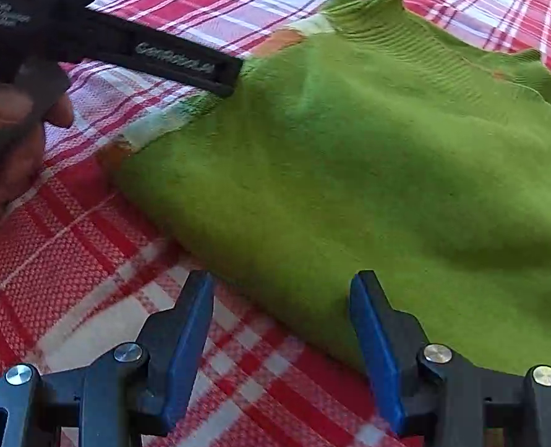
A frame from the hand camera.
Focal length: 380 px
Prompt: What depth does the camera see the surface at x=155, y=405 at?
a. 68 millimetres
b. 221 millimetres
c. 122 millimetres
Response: a

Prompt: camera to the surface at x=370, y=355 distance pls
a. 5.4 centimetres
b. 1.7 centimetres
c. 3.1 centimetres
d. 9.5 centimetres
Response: d

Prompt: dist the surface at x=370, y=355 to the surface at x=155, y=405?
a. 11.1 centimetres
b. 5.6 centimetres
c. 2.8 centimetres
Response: b

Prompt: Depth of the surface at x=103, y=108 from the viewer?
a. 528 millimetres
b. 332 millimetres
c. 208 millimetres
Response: c

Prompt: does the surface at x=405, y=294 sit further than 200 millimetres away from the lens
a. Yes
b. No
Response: b

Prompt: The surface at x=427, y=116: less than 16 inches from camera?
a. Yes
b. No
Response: a

